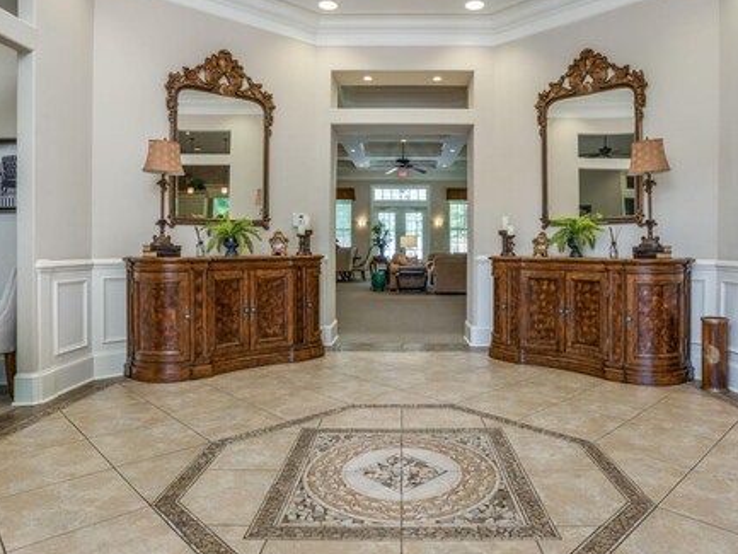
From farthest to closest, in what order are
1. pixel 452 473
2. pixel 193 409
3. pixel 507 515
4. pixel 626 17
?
pixel 626 17, pixel 193 409, pixel 452 473, pixel 507 515

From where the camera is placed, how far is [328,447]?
104 inches

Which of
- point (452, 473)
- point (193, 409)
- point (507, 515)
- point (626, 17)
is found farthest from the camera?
point (626, 17)

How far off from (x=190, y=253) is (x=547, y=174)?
3393 mm

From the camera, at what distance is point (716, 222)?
3802 millimetres

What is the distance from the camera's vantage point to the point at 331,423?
9.88 ft

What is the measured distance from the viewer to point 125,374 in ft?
13.6

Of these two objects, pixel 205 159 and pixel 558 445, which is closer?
pixel 558 445

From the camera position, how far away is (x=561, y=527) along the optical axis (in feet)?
6.01

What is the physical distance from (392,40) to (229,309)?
317 centimetres

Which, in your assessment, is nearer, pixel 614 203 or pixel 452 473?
pixel 452 473

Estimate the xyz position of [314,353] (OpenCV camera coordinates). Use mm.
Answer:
(-497, 710, 4757)

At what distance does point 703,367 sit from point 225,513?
342cm

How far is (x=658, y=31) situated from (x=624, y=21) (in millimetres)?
311

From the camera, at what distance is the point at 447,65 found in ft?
16.8

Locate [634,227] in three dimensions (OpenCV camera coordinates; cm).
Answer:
(233, -43, 427)

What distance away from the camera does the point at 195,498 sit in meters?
2.12

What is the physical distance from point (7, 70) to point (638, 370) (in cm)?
523

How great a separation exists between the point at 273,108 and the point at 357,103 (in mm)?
3206

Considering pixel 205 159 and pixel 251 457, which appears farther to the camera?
pixel 205 159

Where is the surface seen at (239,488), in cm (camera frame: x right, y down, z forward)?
(-55, 90, 221)

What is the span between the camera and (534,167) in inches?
191

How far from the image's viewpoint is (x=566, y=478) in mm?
2223
